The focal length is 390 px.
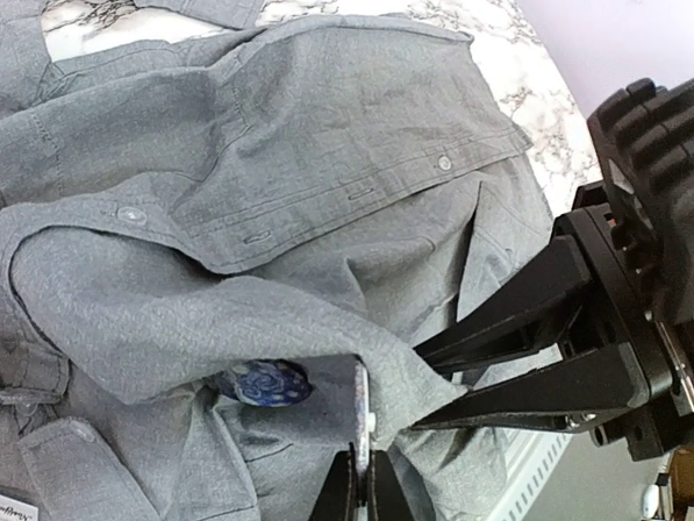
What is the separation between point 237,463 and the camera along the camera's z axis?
0.159m

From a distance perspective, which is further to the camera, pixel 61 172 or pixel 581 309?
pixel 61 172

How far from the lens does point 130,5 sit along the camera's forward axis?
0.196 meters

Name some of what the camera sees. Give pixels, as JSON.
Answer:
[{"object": "small white neck label", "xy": [13, 509]}]

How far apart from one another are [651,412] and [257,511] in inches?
6.84

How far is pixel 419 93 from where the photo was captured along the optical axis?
1.023 feet

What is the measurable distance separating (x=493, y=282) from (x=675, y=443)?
202 millimetres

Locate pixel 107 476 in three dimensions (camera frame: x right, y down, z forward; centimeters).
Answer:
(-10.0, 8.9, 12.5)

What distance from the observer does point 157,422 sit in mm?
136

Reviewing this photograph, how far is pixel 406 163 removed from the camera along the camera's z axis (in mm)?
285

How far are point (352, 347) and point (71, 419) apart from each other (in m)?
0.130

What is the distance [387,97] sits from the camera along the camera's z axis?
0.290m

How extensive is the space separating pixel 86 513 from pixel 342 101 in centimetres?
28.2

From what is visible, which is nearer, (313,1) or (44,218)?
(44,218)

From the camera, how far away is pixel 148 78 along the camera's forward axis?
0.518 ft

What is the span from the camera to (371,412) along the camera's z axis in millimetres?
96

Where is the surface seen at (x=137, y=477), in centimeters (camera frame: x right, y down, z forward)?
(-8.9, 9.1, 13.3)

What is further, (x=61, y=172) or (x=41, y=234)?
(x=61, y=172)
